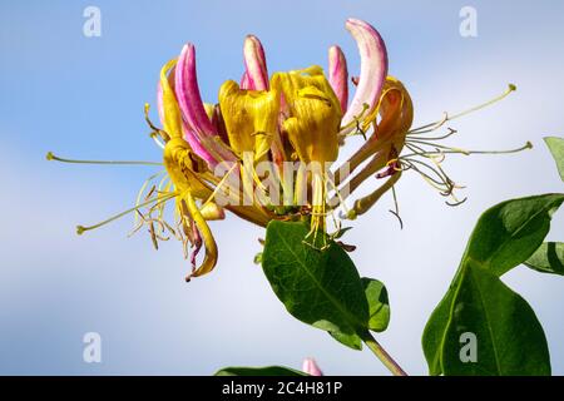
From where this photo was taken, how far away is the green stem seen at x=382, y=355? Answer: About 11.4 inches from the camera.
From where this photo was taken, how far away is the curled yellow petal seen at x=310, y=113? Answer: About 12.1 inches from the camera.
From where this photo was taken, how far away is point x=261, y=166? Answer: About 12.3 inches from the camera.
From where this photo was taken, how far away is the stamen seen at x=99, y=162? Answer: About 13.5 inches from the camera.
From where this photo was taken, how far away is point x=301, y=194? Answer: About 12.4 inches from the camera.
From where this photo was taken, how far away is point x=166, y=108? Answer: About 12.8 inches from the camera.
